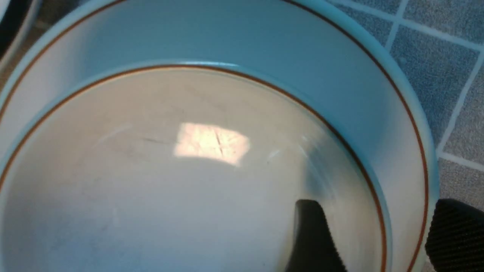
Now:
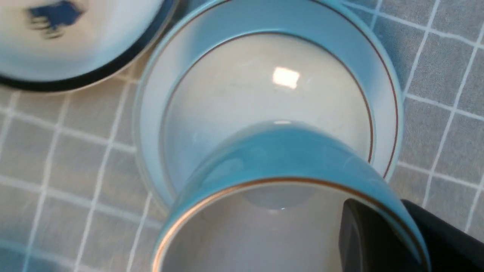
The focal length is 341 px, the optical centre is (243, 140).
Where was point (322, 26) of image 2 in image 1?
[304, 44]
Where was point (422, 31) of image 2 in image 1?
[475, 53]
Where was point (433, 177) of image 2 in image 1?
out of view
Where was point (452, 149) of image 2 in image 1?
out of view
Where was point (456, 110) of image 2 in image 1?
out of view
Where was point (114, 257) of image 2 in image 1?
out of view
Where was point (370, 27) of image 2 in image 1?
[386, 44]
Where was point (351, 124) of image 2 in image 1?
[350, 205]
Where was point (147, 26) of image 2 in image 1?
out of view
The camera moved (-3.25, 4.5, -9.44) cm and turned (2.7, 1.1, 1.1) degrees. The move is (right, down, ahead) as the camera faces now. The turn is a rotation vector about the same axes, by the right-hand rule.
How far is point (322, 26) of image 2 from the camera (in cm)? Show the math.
Same point in image 1: (304, 44)
Lens distortion: small
With the camera's turn undone = (304, 44) rotated by (-2.7, -1.1, -1.1) degrees = (295, 60)
Shift in y = 60 - 26 = 34 px
Pixels from centre = 60 - 140 = -80 px
Depth = (focal length * move down - pixels from centre * move ahead) / shift = (341 * 4.5 - (-80) * (-9.44)) / 34 = (1534.5 - 755.2) / 34 = 779.3 / 34 = 22.9 cm
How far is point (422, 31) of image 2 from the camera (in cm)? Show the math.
Same point in image 1: (475, 53)
Lens distortion: small
With the camera's turn undone = (475, 53) rotated by (-2.7, -1.1, -1.1) degrees = (462, 67)
Shift in x = 462 - 422 = 40 px
Pixels from centre = 462 - 243 = 219 px
Depth = (focal length * move right - pixels from centre * move ahead) / shift = (341 * (-3.25) - 219 * (-9.44)) / 40 = (-1108.25 - (-2067.36)) / 40 = 959.11 / 40 = 24.0 cm
